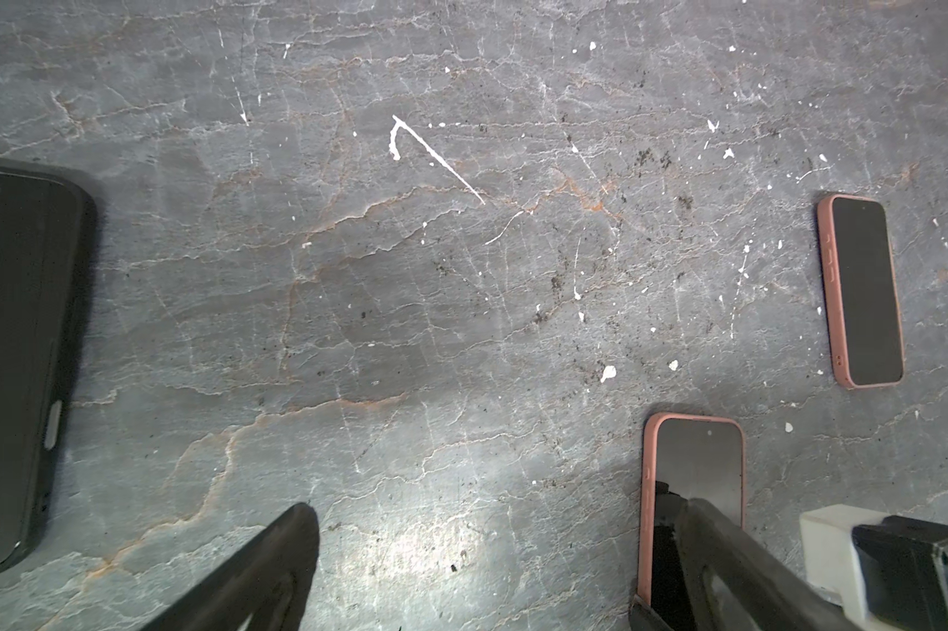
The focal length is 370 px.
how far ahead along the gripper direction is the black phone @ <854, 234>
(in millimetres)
242 mm
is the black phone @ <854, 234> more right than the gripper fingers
yep
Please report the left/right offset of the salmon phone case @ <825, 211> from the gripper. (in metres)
0.273 m to the right
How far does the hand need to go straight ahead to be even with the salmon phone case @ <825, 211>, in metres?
0.248 m
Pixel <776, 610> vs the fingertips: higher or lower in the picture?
lower
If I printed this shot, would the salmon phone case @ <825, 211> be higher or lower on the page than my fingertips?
higher
